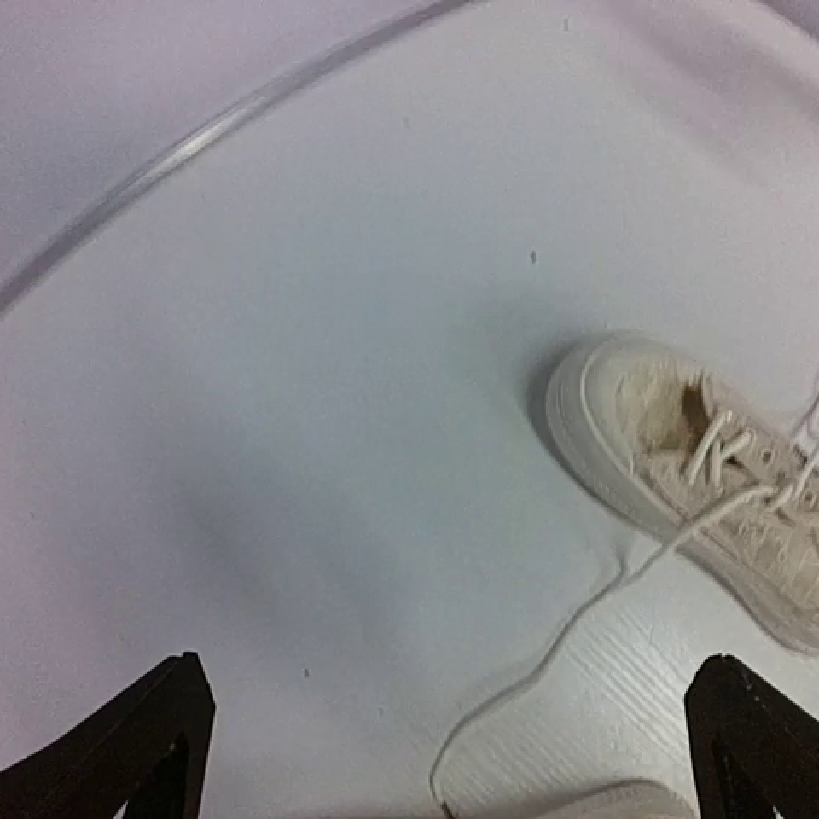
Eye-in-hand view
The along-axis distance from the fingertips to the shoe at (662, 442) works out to 7.9 inches.
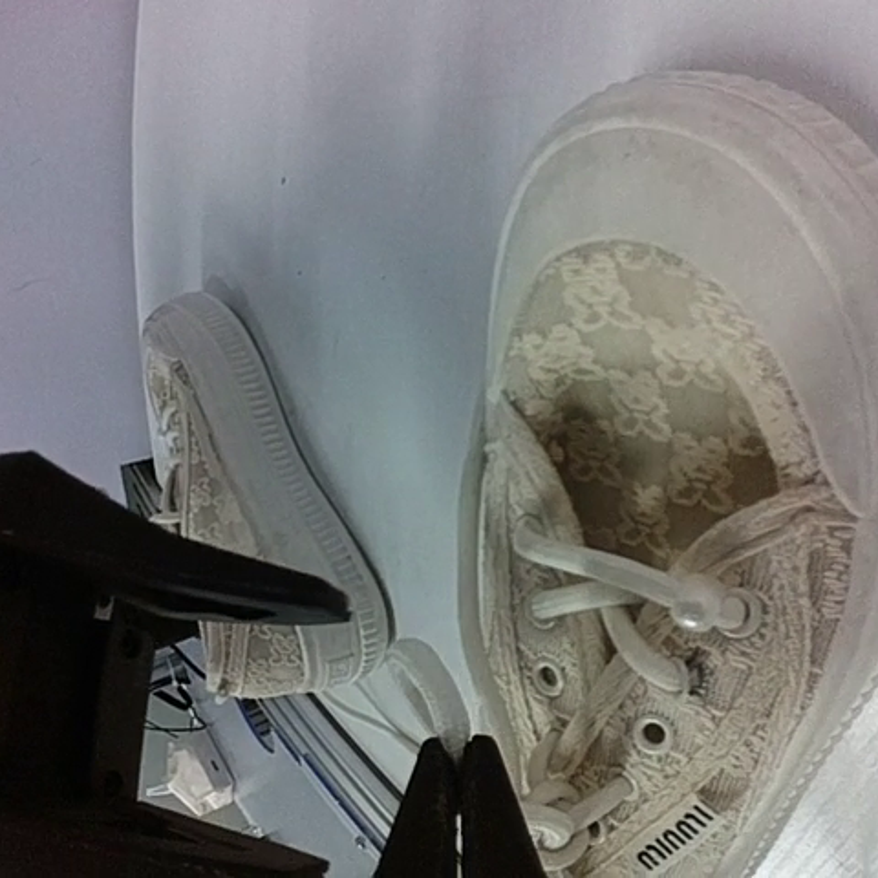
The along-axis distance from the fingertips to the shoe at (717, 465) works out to 1.4 inches.
